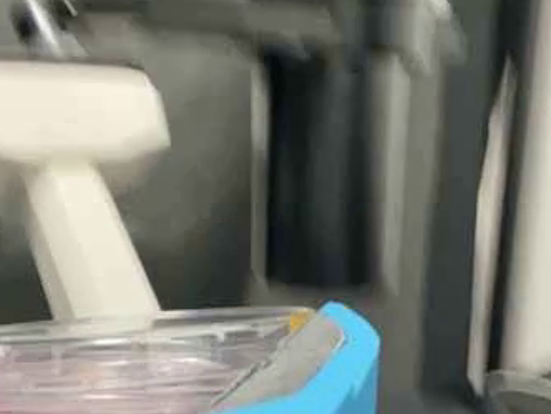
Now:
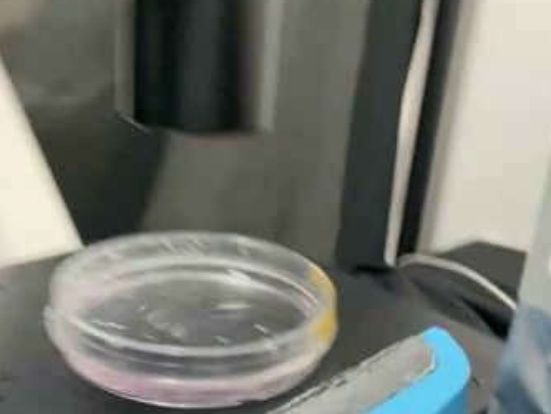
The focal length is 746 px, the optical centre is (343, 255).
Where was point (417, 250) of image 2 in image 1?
[503, 366]
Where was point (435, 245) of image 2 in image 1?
[522, 359]
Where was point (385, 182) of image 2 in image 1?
[467, 297]
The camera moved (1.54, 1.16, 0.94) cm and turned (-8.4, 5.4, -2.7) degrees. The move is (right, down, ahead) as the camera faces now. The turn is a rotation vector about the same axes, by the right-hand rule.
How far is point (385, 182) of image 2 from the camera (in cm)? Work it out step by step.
Same point in image 1: (467, 297)
Lens distortion: small
Without the rotation = (467, 297) rotated by (8.4, -5.4, 2.7) degrees = (396, 192)
Shift in x = 396 - 385 = 11 px
Pixels from centre = 396 - 343 = 53 px
Depth = (focal length · move right - pixels from centre · move ahead) / shift = (746 · 1.54 - 53 · 0.94) / 11 = (1148.84 - 49.82) / 11 = 1099.02 / 11 = 99.9 cm
